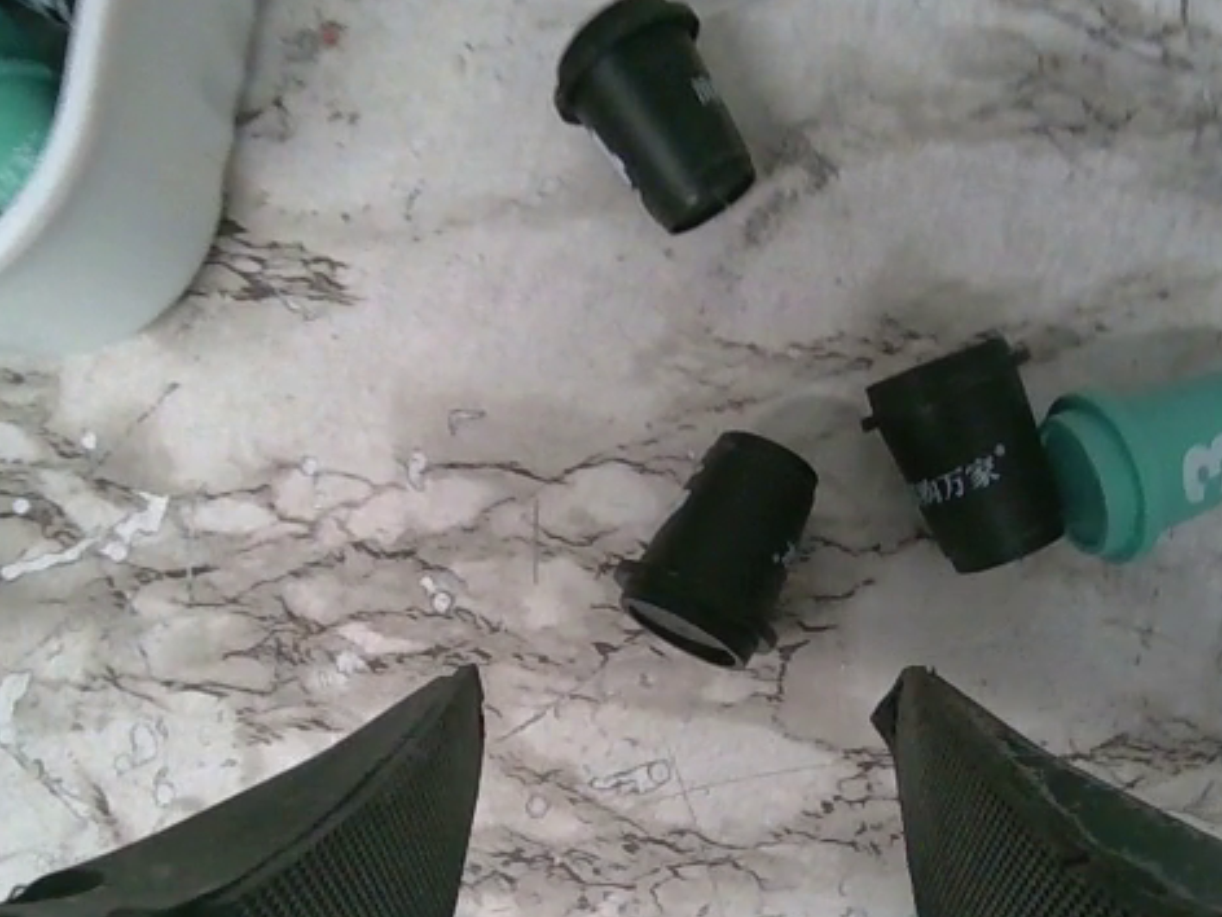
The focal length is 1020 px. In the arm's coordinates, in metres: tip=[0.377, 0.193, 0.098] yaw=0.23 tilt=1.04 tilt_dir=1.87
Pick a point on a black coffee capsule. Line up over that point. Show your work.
Black coffee capsule: pixel (951, 418)
Spot straight below the gripper: (720, 716)
Error right in the picture ≈ 0.049 m
Error up in the picture ≈ 0.056 m
Picture right, in the arm's axes = (cos(yaw), sin(yaw)) = (cos(0.23), sin(0.23)) = (0.974, 0.228)
Picture up, in the arm's axes = (-sin(yaw), cos(yaw)) = (-0.228, 0.974)
Move = error right · picture right + error up · picture up = 0.049 · (0.974, 0.228) + 0.056 · (-0.228, 0.974) = (0.035, 0.066) m
Target = tip + move = (0.377, 0.193) + (0.035, 0.066) = (0.412, 0.259) m
Length of the move = √(0.035² + 0.066²) = 0.075 m
Already lined up (within 0.02 m)? 0.075 ≥ 0.02, so no
